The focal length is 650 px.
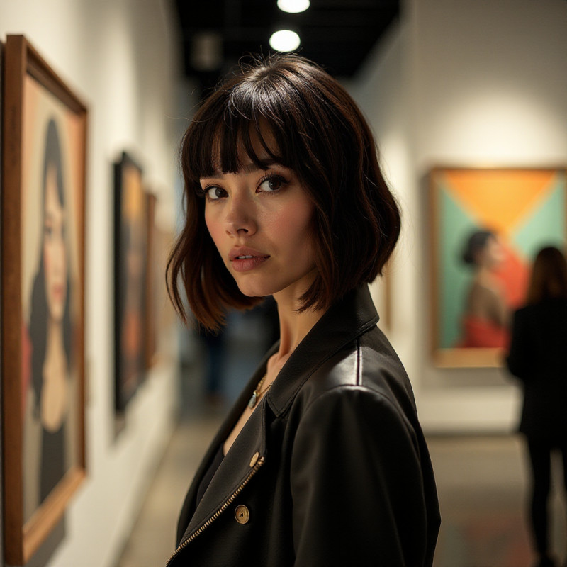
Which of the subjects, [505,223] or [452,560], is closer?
[452,560]

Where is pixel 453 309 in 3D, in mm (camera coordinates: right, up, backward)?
(1504, -229, -5723)

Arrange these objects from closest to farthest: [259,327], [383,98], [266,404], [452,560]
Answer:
[266,404] < [452,560] < [383,98] < [259,327]

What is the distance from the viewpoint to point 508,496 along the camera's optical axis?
438 centimetres

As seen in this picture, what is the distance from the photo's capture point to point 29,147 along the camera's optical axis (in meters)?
1.70

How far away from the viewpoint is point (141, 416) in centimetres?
439

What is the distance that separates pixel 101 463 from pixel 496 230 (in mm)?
4065

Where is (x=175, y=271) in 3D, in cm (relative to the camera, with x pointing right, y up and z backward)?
(-22, 2, -132)

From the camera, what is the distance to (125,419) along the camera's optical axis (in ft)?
12.0

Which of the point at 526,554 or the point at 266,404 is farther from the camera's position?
the point at 526,554

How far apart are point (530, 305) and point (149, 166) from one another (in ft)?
10.3

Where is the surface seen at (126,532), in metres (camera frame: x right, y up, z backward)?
(-0.88, -1.40, -3.63)

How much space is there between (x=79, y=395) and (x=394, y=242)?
4.95 ft

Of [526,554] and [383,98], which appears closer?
[526,554]

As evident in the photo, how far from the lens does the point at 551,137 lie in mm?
5746

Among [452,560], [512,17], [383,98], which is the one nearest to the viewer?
[452,560]

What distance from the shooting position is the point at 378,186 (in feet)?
3.66

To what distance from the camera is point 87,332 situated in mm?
2672

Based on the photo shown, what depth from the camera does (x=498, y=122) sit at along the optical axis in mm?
5777

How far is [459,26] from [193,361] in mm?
7315

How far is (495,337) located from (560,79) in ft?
7.64

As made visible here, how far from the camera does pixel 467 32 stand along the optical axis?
572 centimetres

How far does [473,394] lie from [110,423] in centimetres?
368
